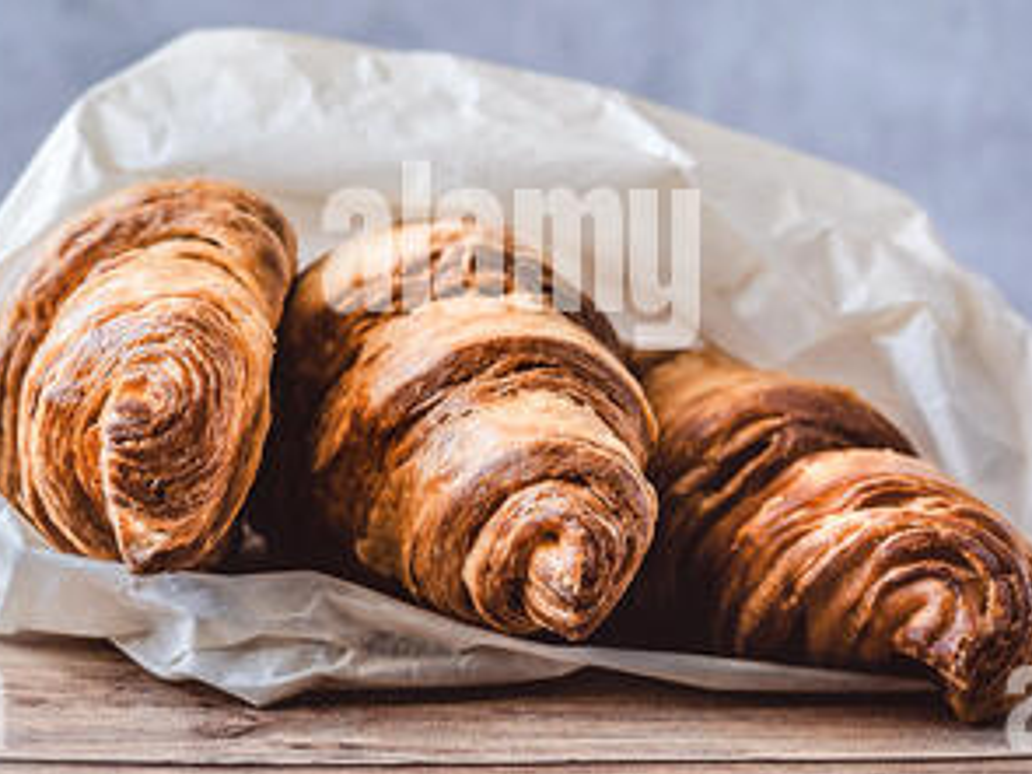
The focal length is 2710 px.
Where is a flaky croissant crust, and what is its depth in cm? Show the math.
Position in the image: (463, 429)
Edge pixels: (327, 257), (606, 611)
Apparent size = sqrt((606 - 327)**2 + (611 - 257)**2) = 451 px
Actual size ~ 10.0 cm
Distance = focal length * actual size / apparent size = 2710 * 10.0 / 451 = 60.1 cm
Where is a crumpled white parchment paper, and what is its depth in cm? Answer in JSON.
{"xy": [495, 138], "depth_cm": 70.6}
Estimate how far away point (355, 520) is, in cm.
61.2
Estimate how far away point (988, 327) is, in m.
0.70
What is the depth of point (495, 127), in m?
0.71
